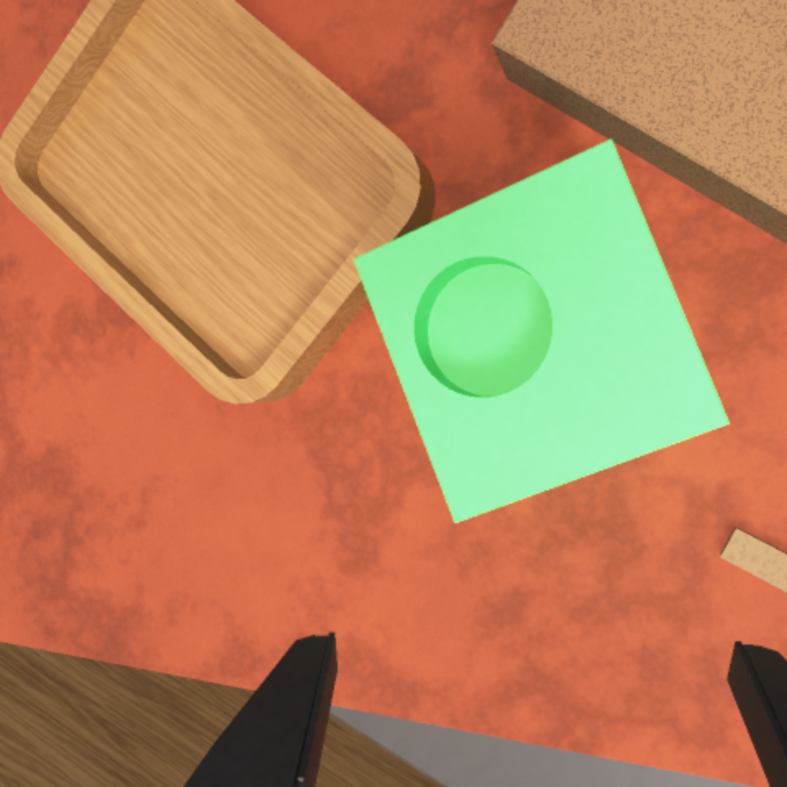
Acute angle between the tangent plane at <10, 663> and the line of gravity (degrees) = 0
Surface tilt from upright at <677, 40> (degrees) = 90
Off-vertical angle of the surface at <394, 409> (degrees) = 90
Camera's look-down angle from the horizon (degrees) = 72
